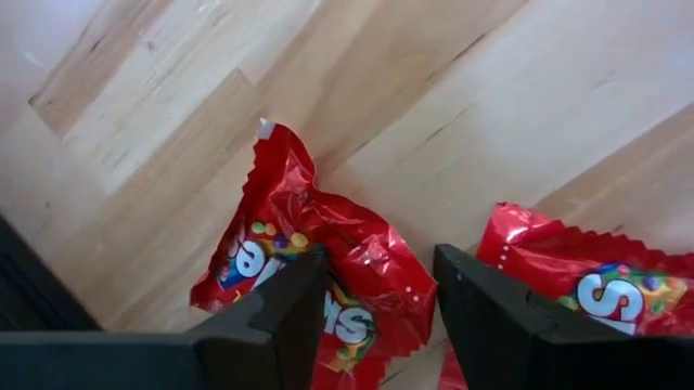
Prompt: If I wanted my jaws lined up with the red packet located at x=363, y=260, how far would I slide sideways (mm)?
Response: 6 millimetres left

